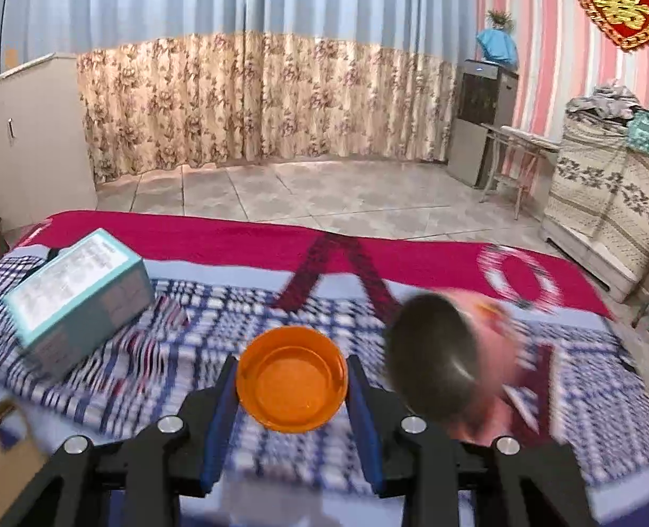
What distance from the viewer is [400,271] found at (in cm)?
28.0

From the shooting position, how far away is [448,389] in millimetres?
176

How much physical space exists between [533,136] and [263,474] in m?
2.483

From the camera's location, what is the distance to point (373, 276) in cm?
27.1

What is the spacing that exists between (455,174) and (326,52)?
1.400m

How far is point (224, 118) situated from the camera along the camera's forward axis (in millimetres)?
1915

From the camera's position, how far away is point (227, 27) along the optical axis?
1.575 meters

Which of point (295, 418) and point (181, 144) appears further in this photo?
point (181, 144)

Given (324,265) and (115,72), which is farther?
(115,72)

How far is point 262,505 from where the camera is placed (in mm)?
131

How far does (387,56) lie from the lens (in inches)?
80.51

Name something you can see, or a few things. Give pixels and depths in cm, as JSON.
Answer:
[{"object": "pink can", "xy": [453, 360], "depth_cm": 17.6}, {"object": "smaller orange cap", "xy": [292, 379], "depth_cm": 10.7}]

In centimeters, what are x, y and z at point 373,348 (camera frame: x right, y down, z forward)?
(3.5, 5.9, 22.1)

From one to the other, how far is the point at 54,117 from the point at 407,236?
1.801 metres

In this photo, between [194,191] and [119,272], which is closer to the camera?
[119,272]

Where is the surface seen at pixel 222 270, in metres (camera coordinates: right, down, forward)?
(-0.087, 0.005, 0.270)

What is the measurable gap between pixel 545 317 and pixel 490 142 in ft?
7.789

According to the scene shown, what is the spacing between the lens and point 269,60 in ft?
5.892
